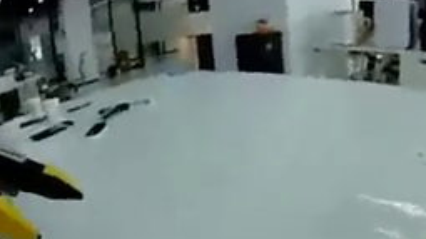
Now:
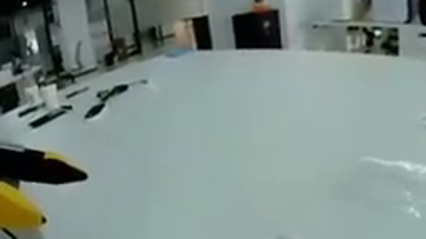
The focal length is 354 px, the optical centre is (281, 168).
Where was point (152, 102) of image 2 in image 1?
[153, 123]
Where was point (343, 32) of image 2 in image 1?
[344, 56]
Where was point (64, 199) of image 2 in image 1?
[60, 217]
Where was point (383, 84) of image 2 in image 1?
[380, 117]
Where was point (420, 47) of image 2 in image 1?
[420, 74]
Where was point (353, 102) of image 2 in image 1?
[350, 135]
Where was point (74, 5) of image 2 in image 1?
[79, 15]
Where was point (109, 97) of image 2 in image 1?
[110, 116]
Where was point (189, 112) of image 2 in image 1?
[189, 137]
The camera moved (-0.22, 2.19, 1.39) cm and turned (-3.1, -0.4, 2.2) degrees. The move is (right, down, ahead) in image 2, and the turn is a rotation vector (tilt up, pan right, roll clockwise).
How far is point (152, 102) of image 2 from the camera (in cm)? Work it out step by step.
Match in image 1: (153, 123)
Lens distortion: too large to triangulate
Depth ≈ 93.6 cm
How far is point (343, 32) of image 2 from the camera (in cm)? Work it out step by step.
Match in image 1: (344, 56)
Lens distortion: too large to triangulate
Depth ≈ 343.8 cm
